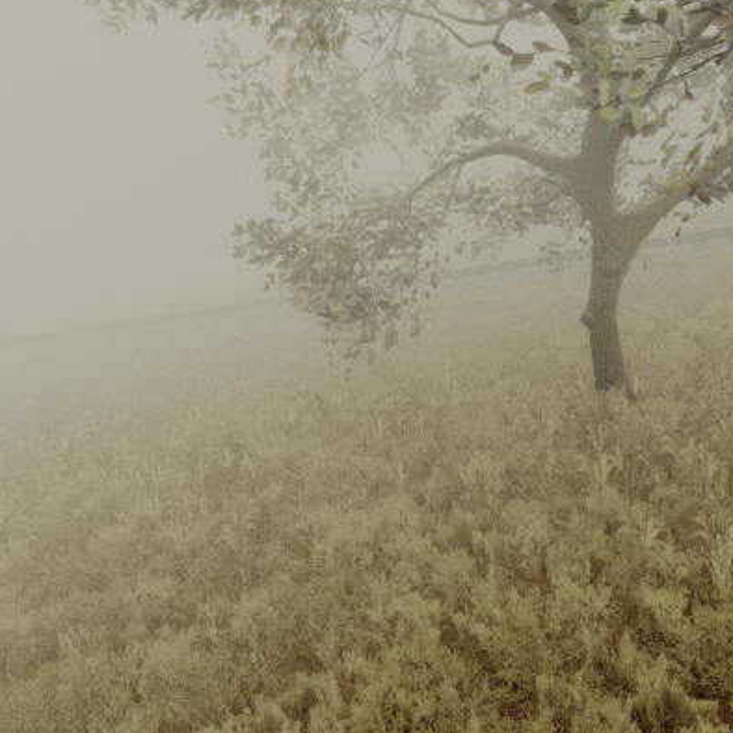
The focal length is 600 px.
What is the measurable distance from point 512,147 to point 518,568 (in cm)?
607

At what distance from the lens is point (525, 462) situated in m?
6.67

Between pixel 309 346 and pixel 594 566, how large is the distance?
38.5 feet

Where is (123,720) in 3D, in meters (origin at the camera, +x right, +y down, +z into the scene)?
(-1.69, 2.45, 4.44)

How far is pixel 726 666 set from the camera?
399 centimetres

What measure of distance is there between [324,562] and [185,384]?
10.8 metres

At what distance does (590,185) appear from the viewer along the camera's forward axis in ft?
25.7

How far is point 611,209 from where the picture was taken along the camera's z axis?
7.81m

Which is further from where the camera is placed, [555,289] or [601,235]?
[555,289]

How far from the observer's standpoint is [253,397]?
13.1 m

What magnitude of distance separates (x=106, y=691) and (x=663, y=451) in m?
5.61

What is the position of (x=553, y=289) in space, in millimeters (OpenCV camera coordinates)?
(6066, -2559, 18914)

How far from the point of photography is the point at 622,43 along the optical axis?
413cm

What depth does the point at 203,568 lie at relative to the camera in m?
5.78

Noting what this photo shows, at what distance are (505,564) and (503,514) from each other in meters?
0.48

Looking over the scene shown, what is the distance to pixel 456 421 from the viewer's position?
8.98m

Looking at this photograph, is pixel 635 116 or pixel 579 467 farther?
pixel 579 467

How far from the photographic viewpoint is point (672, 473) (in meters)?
6.37

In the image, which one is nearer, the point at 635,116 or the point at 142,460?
the point at 635,116

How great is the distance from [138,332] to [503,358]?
20.1 meters

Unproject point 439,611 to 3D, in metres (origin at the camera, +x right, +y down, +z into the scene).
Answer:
(0.63, 2.02, 5.15)

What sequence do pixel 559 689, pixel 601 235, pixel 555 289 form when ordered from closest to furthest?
pixel 559 689 < pixel 601 235 < pixel 555 289

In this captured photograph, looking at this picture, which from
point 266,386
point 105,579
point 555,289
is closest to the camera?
point 105,579
